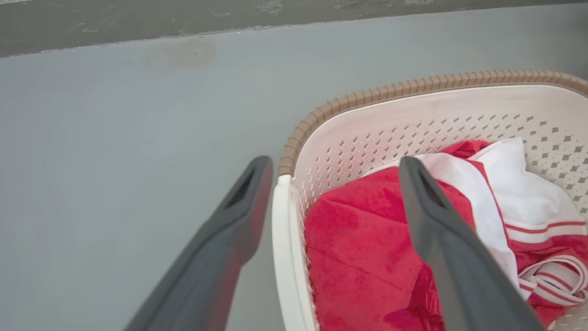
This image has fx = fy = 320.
Prompt: How far does the camera sit from the spot at pixel column 204, row 163?
Response: 0.371 m

Prompt: How far does the camera sit from the spot at pixel column 38, row 318?
Response: 0.308 m

Prompt: How far does the camera sit from the spot at pixel column 403, row 50?
Response: 0.441 m

Prompt: How far does the camera sit from the spot at pixel column 537, row 300?
Response: 0.264 m

Prompt: How far does the camera sit from the spot at pixel column 383, row 28?
Response: 0.461 m

Prompt: How far does the camera sit from the spot at pixel column 8, row 192?
Response: 0.362 m

